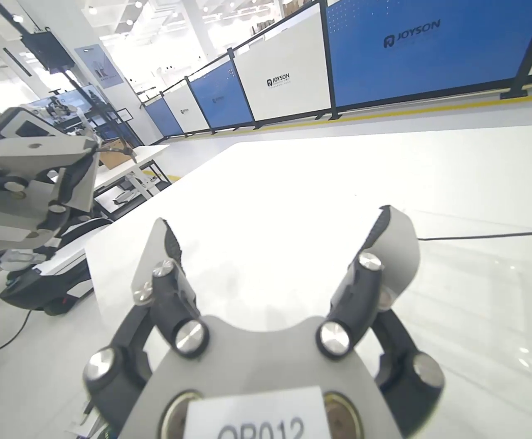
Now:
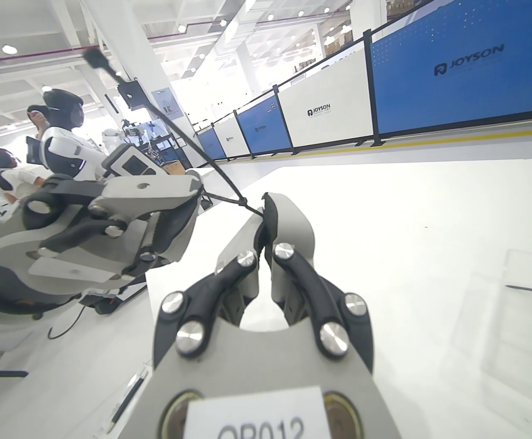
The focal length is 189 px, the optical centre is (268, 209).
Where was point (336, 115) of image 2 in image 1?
[296, 86]
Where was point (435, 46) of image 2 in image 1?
[386, 16]
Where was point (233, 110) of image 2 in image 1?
[185, 77]
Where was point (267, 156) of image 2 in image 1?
[228, 131]
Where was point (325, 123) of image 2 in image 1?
[285, 94]
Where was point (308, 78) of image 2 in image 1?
[266, 42]
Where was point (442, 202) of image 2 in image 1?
[374, 171]
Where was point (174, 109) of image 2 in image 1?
[110, 74]
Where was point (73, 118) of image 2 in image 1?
out of view
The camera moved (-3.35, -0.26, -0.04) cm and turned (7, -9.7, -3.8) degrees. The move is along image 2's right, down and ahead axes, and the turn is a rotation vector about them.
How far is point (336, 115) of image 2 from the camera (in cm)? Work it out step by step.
In image 1: (296, 86)
Lens distortion: small
Without the rotation = (296, 86) rotated by (-7, 9.7, 3.8) degrees = (334, 115)
Disparity in x = 334 - 336 = -2 px, too small to triangulate
Depth by eye ≈ 239.0 cm
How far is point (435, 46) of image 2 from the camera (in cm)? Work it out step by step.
In image 1: (386, 16)
Lens distortion: small
Without the rotation = (386, 16) rotated by (-7, 9.7, 3.8) degrees = (432, 47)
Disparity in x = 432 - 435 = -3 px, too small to triangulate
Depth by eye ≈ 150.6 cm
